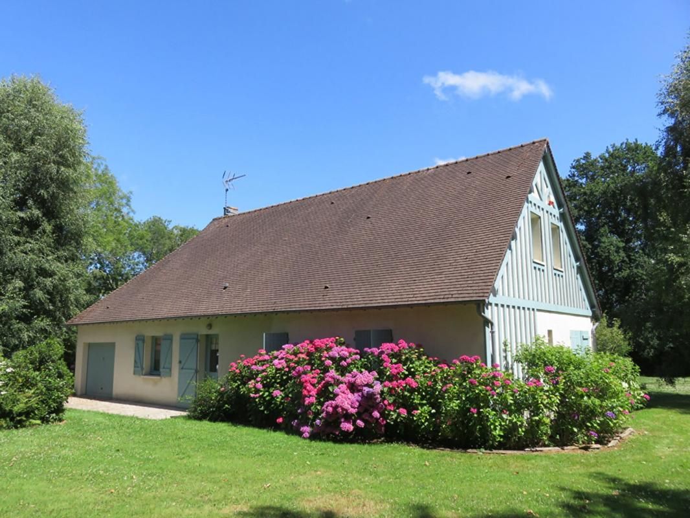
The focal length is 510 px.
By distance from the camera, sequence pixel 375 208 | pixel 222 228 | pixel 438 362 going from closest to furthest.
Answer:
pixel 438 362
pixel 375 208
pixel 222 228

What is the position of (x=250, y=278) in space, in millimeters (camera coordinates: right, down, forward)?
(-2903, 585, 15555)

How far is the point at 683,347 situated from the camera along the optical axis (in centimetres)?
2042

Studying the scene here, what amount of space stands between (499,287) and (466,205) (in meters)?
3.01

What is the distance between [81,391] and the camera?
1948cm

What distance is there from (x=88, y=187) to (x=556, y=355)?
77.9 feet

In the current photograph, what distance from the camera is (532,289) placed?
12477 mm

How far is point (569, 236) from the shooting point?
1531cm

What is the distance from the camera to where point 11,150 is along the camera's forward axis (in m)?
20.6

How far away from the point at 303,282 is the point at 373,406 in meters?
5.01

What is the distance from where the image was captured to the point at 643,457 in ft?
27.0

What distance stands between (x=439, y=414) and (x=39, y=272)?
17842 millimetres

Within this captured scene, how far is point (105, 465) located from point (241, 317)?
23.9ft

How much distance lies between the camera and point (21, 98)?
2170 centimetres

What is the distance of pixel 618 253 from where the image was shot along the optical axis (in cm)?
3581

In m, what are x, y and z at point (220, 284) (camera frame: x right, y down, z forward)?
(-3.95, 0.81, 16.09)

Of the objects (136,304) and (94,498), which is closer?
(94,498)

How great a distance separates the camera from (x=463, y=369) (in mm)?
9469

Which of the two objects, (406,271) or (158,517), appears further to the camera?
(406,271)

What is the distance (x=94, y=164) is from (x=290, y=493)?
114ft

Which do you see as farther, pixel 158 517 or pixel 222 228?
pixel 222 228

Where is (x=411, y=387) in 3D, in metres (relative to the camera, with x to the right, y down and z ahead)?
(1.26, 2.41, 9.52)

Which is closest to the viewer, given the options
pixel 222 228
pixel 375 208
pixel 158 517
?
pixel 158 517
